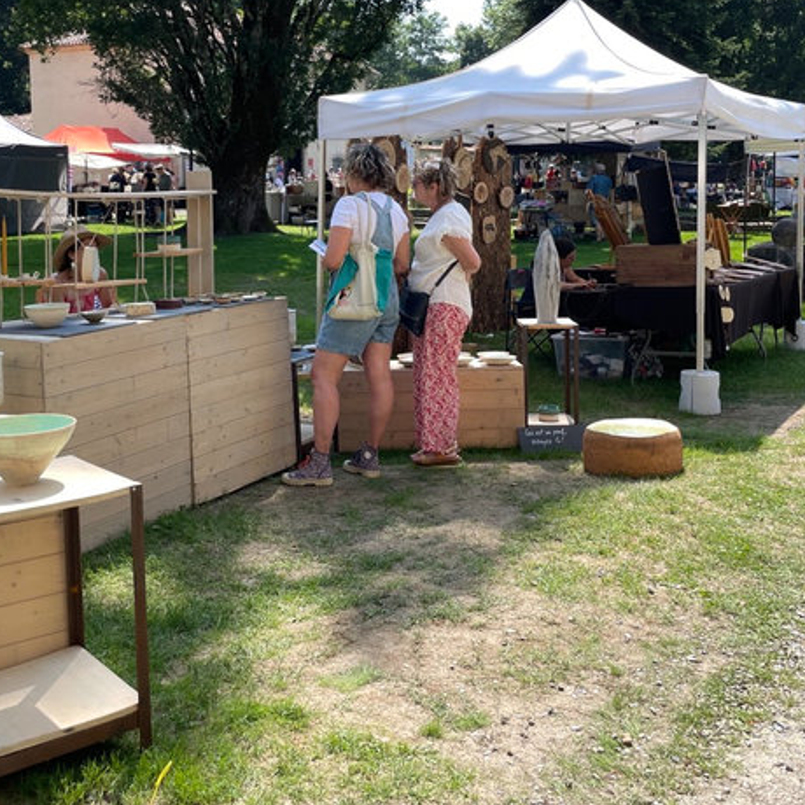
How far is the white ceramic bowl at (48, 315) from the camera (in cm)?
461.3
